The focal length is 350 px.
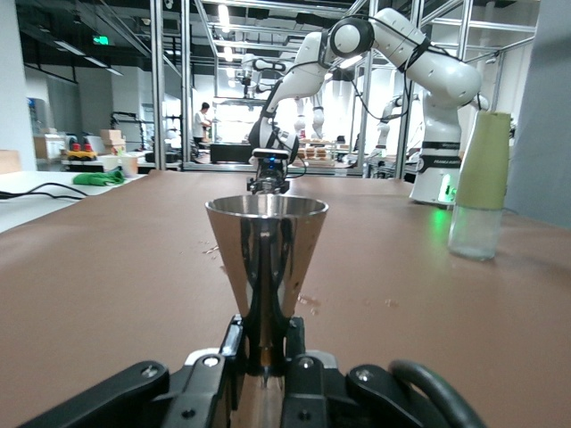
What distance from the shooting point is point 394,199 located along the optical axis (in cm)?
111.3

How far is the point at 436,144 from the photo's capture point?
3.334 feet

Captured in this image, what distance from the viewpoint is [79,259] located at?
48.5cm

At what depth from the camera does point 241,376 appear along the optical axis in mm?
137

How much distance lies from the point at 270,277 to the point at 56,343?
26.2cm

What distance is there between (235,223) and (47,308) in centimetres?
33.1

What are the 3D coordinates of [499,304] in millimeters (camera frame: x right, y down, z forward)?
(245, 101, 398)

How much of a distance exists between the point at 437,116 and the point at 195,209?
745mm

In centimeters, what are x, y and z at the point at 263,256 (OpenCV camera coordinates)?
(-0.9, 1.4, 12.4)

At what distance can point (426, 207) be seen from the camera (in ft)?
3.318

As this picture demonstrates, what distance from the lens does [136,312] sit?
1.138ft

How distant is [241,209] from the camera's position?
152 mm

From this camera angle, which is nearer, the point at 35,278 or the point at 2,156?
the point at 35,278

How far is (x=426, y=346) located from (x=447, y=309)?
8.8cm

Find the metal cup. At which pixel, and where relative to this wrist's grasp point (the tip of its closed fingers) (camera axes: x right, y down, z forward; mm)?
[266,267], offset (2, -44, -38)

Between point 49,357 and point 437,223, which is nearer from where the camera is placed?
point 49,357

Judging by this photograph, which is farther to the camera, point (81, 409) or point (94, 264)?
point (94, 264)

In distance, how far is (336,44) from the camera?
2.992ft
